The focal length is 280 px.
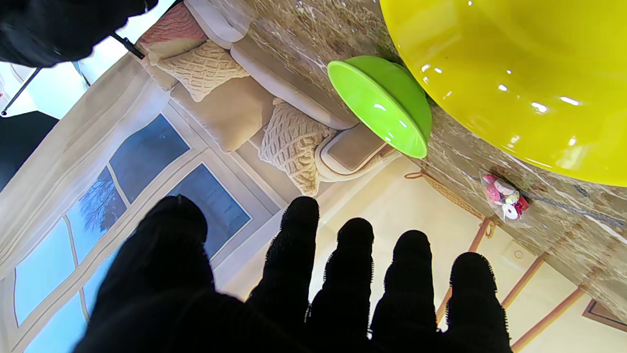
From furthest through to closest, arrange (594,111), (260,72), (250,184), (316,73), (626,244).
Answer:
1. (260,72)
2. (250,184)
3. (316,73)
4. (626,244)
5. (594,111)

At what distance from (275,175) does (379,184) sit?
232 millimetres

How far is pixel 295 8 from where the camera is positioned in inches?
14.47

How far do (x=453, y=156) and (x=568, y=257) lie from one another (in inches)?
7.95

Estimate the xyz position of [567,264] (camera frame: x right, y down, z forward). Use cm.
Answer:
(36.1, 12.6, 38.4)

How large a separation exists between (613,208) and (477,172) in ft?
0.50

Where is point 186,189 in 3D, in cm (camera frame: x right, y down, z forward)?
(-31.0, 3.2, 68.6)

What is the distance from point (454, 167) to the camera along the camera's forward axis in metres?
0.41

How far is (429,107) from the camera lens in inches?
10.99

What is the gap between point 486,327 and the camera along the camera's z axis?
3.37 inches

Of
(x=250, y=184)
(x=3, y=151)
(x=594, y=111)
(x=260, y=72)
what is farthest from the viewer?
(x=3, y=151)

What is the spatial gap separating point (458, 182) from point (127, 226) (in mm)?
746

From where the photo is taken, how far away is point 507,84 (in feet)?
0.51

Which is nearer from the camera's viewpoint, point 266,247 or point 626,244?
point 626,244

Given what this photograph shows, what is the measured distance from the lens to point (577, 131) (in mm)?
134

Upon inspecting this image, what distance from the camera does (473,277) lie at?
0.10 meters

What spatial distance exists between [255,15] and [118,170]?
57.6 centimetres

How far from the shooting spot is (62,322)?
0.64 m

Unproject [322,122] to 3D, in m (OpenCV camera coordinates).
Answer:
(0.023, -0.128, 0.669)

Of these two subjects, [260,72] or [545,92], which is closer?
[545,92]

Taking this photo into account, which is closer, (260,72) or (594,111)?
(594,111)

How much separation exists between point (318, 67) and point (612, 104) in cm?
42.5

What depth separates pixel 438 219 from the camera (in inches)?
21.83
